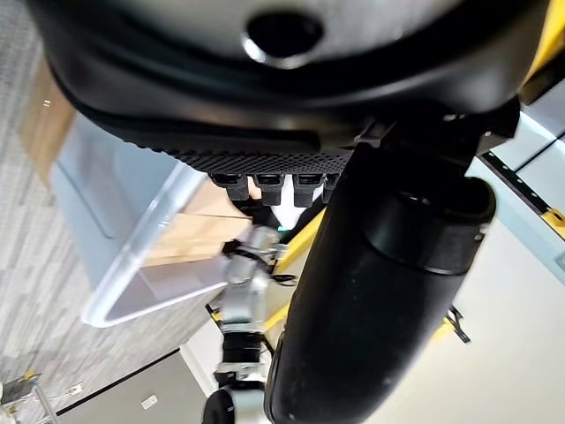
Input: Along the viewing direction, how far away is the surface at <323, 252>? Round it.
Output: 7 centimetres
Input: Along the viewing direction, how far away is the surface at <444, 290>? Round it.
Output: 6 centimetres
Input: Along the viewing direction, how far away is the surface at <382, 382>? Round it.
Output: 7 centimetres
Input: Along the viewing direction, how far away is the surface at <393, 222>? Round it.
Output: 6 centimetres
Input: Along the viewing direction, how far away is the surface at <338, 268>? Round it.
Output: 7 centimetres
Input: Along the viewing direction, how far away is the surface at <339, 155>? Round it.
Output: 7 centimetres
